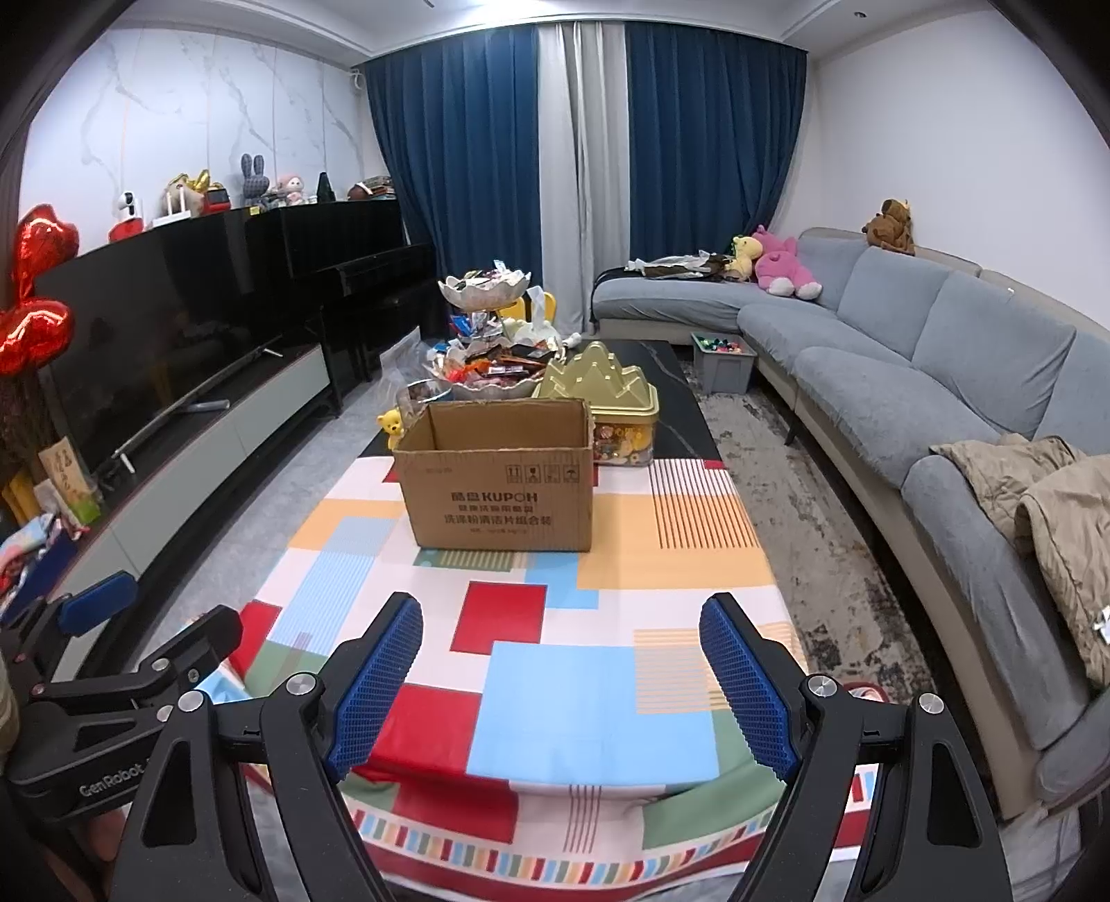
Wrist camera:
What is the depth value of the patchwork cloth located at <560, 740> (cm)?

33.6 cm

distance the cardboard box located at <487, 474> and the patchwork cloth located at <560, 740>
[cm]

29.1 cm

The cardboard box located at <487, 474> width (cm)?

22.9 cm

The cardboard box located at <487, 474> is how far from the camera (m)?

0.475 m

